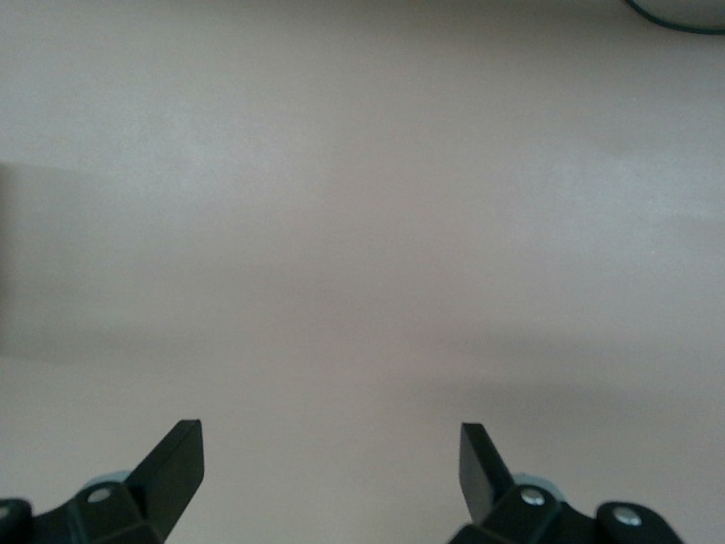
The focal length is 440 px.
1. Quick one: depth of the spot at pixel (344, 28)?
About 52.7 cm from the camera.
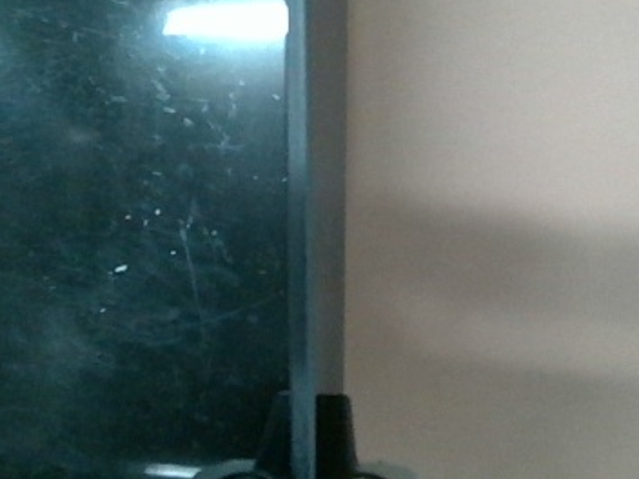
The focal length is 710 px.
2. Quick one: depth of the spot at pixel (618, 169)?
About 25.2 cm from the camera.
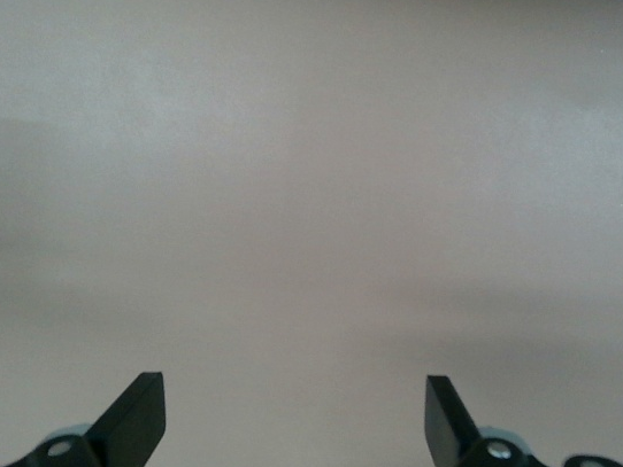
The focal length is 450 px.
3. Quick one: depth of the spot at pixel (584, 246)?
About 54.1 cm from the camera.
